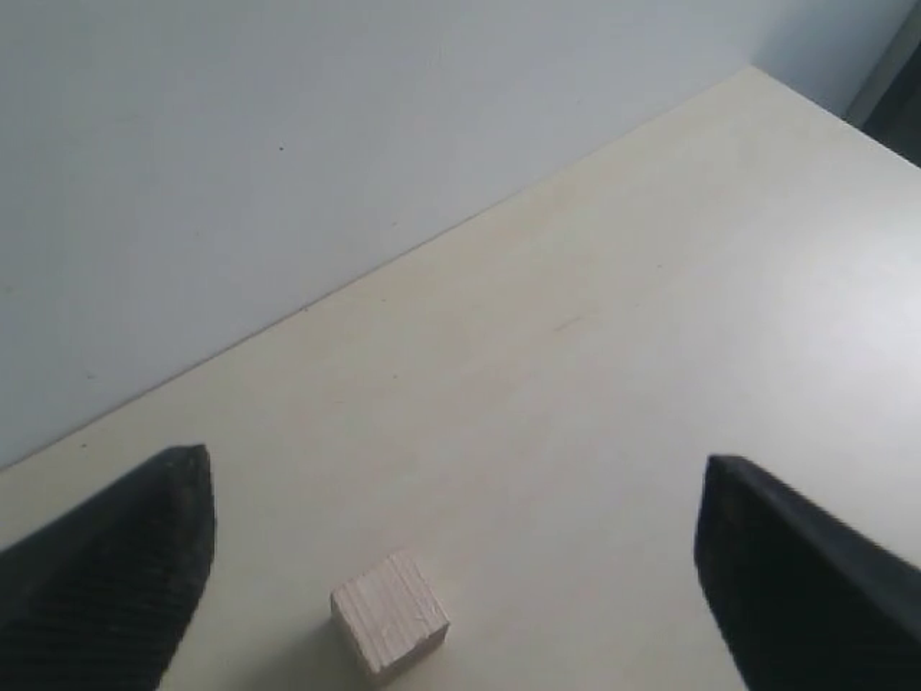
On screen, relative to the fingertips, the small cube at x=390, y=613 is lower.
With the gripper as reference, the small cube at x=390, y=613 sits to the left.
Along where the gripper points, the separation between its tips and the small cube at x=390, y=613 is 205 millimetres.
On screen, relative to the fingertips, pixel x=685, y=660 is lower.
